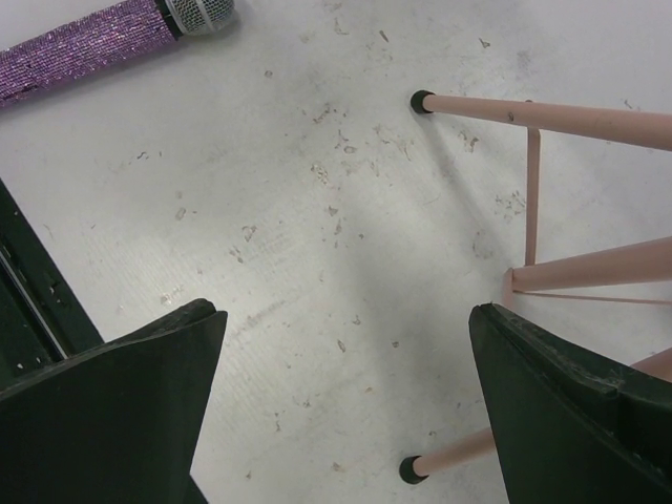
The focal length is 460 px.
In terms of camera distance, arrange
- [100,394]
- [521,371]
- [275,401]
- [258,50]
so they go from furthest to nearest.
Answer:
[258,50] → [275,401] → [521,371] → [100,394]

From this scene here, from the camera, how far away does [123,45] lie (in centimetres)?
37.9

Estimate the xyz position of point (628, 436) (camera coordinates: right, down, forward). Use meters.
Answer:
(0.042, 0.026, 0.063)

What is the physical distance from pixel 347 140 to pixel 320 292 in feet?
0.440

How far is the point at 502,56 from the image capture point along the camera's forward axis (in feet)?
1.337

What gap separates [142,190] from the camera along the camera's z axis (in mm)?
394

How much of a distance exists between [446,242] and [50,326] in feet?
1.102

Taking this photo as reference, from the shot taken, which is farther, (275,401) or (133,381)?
(275,401)

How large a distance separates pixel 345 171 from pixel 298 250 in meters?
0.079

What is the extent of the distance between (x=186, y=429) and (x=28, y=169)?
0.374 m

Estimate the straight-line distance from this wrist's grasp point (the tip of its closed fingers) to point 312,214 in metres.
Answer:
0.247

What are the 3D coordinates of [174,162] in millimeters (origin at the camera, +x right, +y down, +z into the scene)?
(-138, -77, 397)

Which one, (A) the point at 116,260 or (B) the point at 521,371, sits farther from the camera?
(A) the point at 116,260

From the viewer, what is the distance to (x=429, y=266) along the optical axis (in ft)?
1.263

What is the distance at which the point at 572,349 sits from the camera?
96 mm

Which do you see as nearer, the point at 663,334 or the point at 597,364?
the point at 597,364

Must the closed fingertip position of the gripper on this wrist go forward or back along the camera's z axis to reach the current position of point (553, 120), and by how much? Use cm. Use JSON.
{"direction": "forward", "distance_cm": 7.4}

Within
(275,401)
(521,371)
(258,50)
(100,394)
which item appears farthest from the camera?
(258,50)

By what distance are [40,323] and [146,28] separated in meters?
0.257

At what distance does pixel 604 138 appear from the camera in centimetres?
19.6

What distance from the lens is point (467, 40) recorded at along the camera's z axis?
1.343ft

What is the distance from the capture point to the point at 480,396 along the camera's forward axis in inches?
14.64

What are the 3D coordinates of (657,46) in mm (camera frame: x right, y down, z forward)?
(300, -192, 408)

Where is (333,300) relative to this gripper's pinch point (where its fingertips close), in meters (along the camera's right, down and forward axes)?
(-0.005, 0.023, 0.233)

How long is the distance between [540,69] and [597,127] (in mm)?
246

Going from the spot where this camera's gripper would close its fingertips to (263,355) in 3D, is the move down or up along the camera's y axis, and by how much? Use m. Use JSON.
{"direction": "down", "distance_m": 0.067}

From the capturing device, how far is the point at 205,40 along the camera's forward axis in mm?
410
